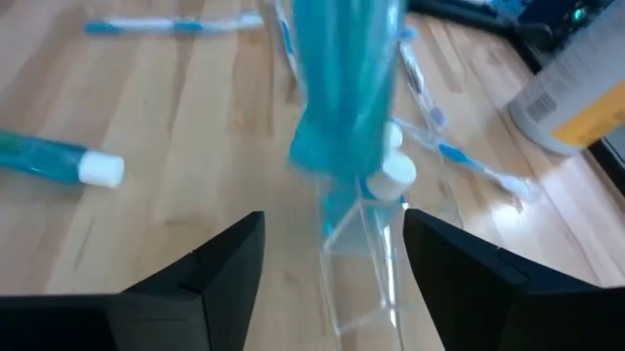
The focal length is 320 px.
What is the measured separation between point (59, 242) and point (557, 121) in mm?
506

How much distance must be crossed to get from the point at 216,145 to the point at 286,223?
0.091m

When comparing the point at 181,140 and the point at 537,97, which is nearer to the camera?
the point at 181,140

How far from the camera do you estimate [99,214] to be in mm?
212

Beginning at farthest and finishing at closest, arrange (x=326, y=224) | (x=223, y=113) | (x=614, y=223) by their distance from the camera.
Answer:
1. (x=614, y=223)
2. (x=223, y=113)
3. (x=326, y=224)

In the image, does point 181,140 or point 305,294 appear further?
point 181,140

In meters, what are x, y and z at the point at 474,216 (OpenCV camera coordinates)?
(0.159, 0.043, 0.308)

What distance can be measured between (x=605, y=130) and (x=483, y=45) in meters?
0.247

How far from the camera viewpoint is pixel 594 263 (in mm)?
318

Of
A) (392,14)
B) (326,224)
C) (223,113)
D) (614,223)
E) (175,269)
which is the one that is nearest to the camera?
(175,269)

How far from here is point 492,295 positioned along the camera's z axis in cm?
6.4

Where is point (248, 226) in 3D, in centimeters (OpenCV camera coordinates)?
(-1.8, 1.6, 9.2)

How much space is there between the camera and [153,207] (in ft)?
0.741

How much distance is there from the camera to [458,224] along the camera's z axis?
297 millimetres

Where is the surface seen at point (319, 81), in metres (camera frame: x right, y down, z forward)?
(0.003, -0.028, 0.099)

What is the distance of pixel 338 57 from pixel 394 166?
101 mm

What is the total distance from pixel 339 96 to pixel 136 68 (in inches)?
10.67

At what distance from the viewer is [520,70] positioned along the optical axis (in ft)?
1.735

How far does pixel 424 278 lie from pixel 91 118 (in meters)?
0.273

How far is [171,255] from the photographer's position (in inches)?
8.28

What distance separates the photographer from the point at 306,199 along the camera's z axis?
26.6cm

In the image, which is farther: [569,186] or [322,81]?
[569,186]

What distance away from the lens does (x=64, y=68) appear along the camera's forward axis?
10.73 inches
